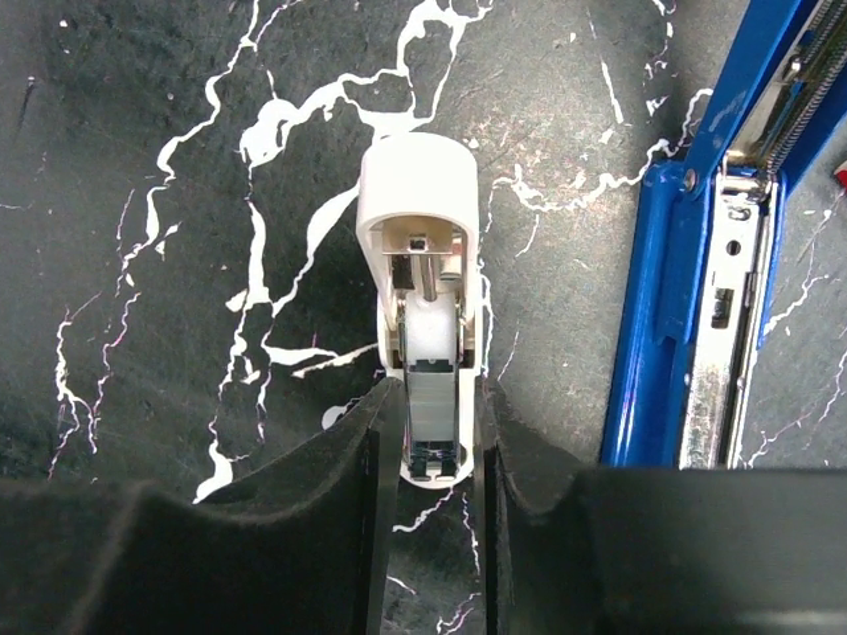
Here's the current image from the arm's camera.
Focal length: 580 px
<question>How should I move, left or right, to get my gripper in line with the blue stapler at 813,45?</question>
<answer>Right</answer>
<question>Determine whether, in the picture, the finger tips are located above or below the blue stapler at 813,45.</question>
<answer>Below</answer>
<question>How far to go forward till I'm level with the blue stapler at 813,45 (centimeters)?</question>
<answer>3.4cm</answer>
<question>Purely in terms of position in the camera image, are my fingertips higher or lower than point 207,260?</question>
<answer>Lower</answer>
